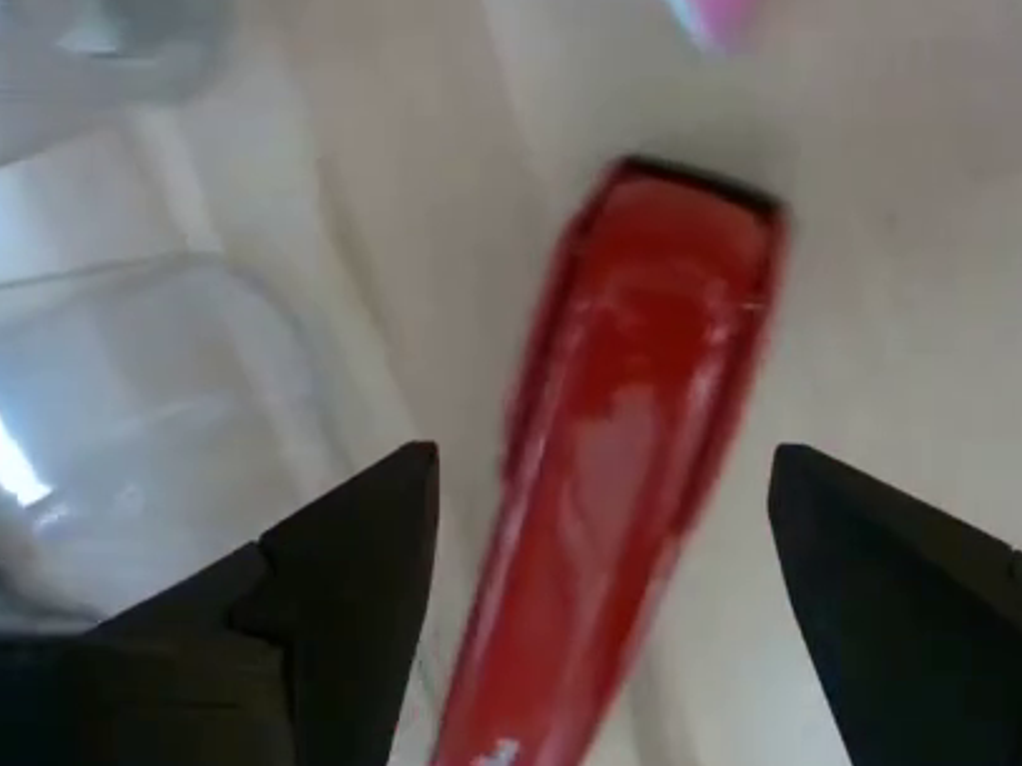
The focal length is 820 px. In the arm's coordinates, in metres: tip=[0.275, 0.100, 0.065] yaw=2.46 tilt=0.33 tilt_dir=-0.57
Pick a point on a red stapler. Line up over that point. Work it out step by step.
Red stapler: at (634, 430)
Going straight down, the gripper lands at: (647, 383)
Error right in the image ≈ -0.001 m
Error up in the image ≈ -0.008 m
Image right, in the arm's axes = (cos(yaw), sin(yaw)) = (cos(2.46), sin(2.46)) = (-0.777, 0.630)
Image up, in the arm's axes = (-sin(yaw), cos(yaw)) = (-0.630, -0.777)
Move = error right * image right + error up * image up = -0.001 * (-0.777, 0.630) + (-0.008) * (-0.630, -0.777) = (0.006, 0.006) m
Goal = tip + move = (0.275, 0.100) + (0.006, 0.006) = (0.281, 0.106) m
Length of the move = sqrt(0.006^2 + 0.006^2) = 0.008 m
Lined up to begin with (within 0.02 m)? 0.008 < 0.02, so yes
